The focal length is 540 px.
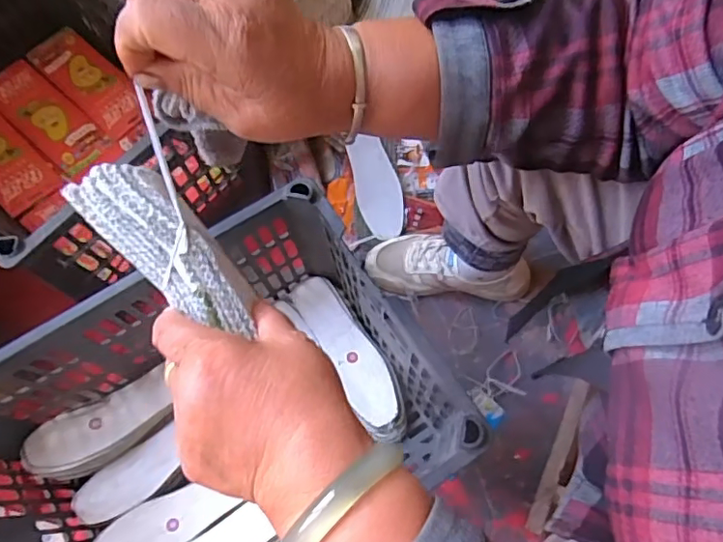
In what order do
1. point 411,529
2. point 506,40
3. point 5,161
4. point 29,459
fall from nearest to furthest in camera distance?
1. point 411,529
2. point 506,40
3. point 29,459
4. point 5,161

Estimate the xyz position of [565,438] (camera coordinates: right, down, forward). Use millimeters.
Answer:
(280, 229, 729)

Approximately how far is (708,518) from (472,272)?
1.821 feet

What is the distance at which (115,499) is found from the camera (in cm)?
71.0

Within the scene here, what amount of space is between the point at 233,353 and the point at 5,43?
0.995m

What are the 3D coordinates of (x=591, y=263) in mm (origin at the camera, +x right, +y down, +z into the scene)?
(192, -6, 447)

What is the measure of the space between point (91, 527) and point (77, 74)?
2.354 ft

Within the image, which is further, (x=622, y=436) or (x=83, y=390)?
(x=83, y=390)

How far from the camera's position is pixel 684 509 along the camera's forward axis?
220mm

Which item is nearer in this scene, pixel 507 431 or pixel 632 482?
pixel 632 482

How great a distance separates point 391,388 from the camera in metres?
0.741

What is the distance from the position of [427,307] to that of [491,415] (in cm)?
18.4

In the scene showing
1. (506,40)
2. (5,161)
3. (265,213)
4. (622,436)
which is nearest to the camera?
(622,436)

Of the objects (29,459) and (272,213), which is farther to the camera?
(29,459)

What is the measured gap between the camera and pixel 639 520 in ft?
0.804

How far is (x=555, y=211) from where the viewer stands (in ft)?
1.505

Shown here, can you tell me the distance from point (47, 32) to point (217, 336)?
3.328 feet

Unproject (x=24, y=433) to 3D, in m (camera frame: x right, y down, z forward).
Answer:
(-0.416, 0.202, 0.688)

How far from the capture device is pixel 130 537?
689 millimetres

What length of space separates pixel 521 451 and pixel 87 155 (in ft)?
2.657

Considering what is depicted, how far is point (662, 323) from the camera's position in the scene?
0.250 meters

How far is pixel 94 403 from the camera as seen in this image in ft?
2.372

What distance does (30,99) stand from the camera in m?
0.930
